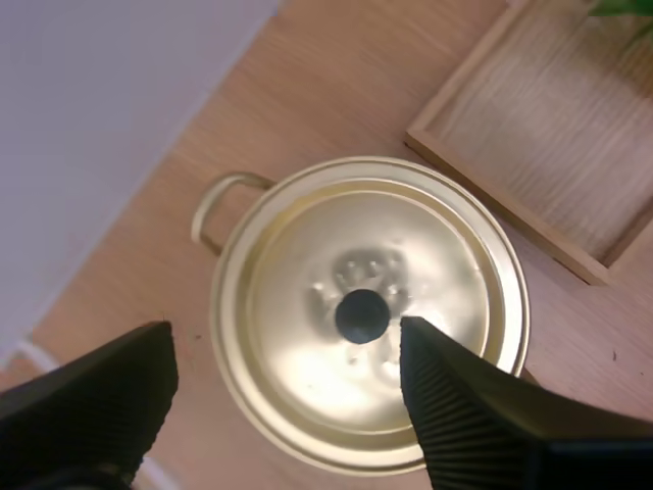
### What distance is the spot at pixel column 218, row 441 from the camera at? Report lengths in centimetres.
30.0 centimetres.

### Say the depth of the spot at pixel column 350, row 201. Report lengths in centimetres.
22.5 centimetres.

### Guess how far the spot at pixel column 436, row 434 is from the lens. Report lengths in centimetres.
9.0 centimetres.

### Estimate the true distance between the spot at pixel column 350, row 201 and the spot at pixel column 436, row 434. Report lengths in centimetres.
15.2 centimetres.

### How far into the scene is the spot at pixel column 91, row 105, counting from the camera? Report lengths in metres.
0.333 metres.

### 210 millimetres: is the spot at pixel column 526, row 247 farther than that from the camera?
Yes.

